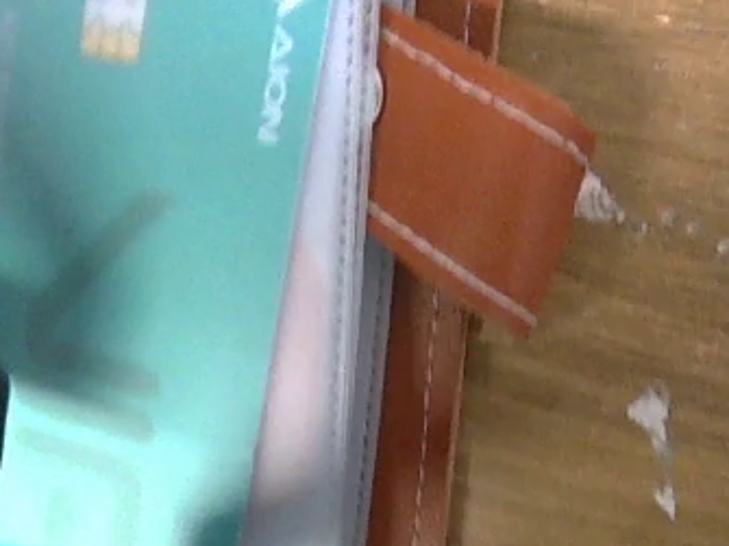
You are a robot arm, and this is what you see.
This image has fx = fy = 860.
The true width of the strap at (482, 153) is 22mm.
From the look of it, the card holder at (462, 192) is 87mm from the camera.
The distance from the camera to the strap at (482, 153) is 86mm.
